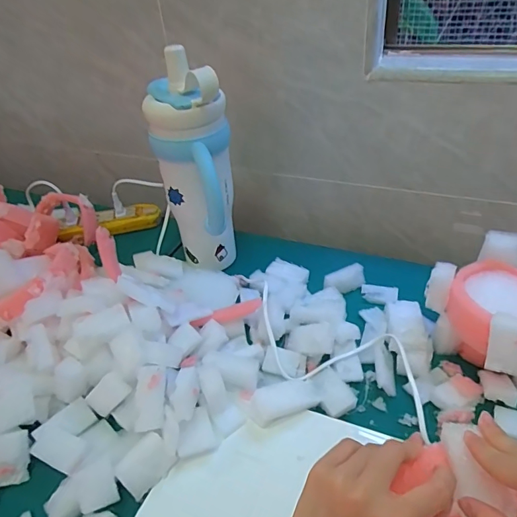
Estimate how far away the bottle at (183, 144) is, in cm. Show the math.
Edges: (175, 45), (208, 268)
Physical size ≈ 28.9 cm
Apparent size = √((208 − 175)² + (268 − 45)²) = 225 px
Focal length ≈ 440 px
Distance = focal length × physical size ÷ apparent size = 440 × 28.9 ÷ 225 = 56.5 cm
